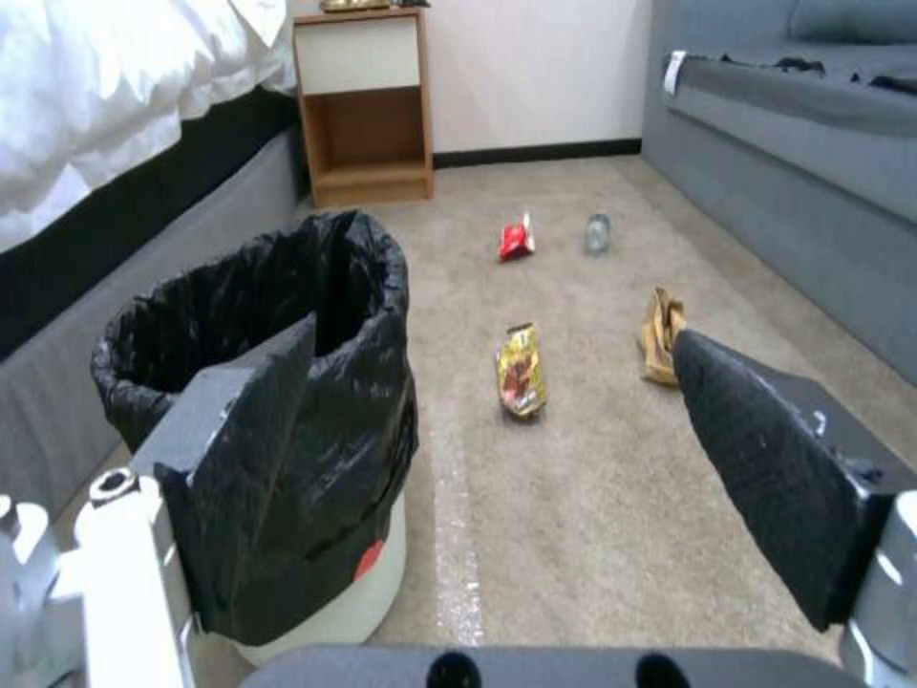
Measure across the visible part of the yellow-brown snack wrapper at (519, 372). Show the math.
Physical size ≈ 7.3 cm
Edges: (497, 376), (540, 369)
Apparent size = √((540 − 497)² + (376 − 369)²) = 44 px
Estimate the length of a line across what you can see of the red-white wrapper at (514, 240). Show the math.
Physical size ≈ 8.3 cm
Edges: (511, 223), (518, 257)
Apparent size = √((518 − 511)² + (257 − 223)²) = 35 px
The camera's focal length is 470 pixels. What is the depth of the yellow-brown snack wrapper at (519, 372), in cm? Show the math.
Depth = focal length × physical size / apparent size = 470 × 7.3 / 44 = 78.0 cm
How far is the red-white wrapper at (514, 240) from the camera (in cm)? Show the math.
Depth = focal length × physical size / apparent size = 470 × 8.3 / 35 = 111.5 cm
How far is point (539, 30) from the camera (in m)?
1.662
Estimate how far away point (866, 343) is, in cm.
79.1
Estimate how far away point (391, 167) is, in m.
1.594
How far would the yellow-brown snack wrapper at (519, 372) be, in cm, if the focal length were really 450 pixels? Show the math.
Depth = focal length × physical size / apparent size = 450 × 7.3 / 44 = 74.7 cm
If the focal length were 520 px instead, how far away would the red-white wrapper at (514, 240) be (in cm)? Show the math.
Depth = focal length × physical size / apparent size = 520 × 8.3 / 35 = 123.3 cm
